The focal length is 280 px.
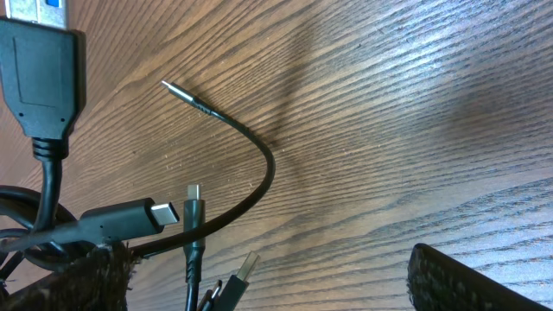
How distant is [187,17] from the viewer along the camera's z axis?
8.16 inches

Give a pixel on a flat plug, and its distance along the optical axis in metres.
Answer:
(130, 217), 0.126 metres

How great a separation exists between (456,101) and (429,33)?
0.113 feet

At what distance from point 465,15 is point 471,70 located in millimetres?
24

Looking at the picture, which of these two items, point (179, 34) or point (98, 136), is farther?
point (98, 136)

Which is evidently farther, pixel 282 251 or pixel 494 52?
pixel 282 251

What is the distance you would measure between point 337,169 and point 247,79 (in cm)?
8.5

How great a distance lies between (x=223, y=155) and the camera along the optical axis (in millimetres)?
223

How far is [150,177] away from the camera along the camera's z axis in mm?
286

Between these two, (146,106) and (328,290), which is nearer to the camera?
(328,290)

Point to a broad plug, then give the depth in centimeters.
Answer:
[43, 79], 11.2 centimeters

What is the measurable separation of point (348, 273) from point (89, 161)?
1.099 feet

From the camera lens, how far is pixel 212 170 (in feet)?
0.77

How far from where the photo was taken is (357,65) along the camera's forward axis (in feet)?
0.50

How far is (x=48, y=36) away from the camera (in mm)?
106

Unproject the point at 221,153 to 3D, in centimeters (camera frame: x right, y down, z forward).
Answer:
(-4.2, -0.1, 22.3)

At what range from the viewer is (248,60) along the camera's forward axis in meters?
0.19

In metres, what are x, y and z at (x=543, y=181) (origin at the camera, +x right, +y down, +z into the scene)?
(0.119, 0.012, 0.122)

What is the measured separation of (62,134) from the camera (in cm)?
12.4
